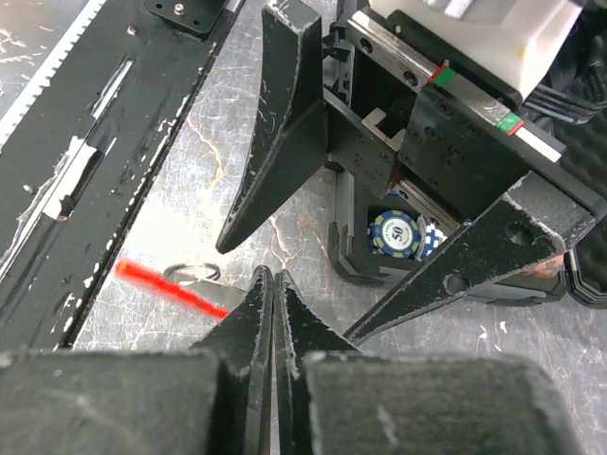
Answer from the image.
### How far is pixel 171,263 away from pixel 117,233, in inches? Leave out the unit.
2.0

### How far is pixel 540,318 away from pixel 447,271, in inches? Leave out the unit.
13.1

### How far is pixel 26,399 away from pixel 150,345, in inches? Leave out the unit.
11.8

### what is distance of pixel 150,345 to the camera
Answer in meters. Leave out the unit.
0.304

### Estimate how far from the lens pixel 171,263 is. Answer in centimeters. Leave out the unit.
32.9

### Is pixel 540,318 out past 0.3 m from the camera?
Yep.

